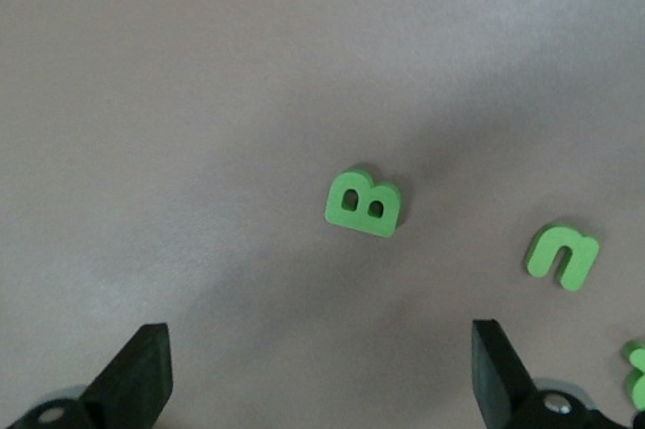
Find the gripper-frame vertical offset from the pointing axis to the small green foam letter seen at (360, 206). 1.0 inches up
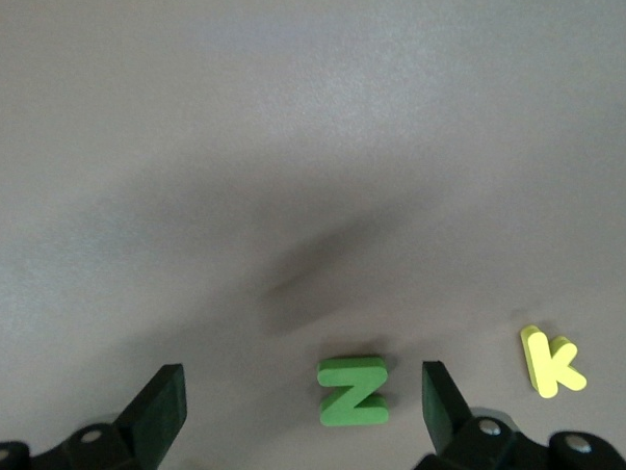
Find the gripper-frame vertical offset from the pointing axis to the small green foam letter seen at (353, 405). 1.0 inches down
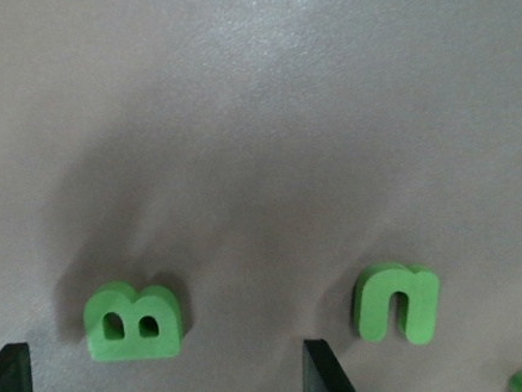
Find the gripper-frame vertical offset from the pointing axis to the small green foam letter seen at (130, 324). 0.5 inches up
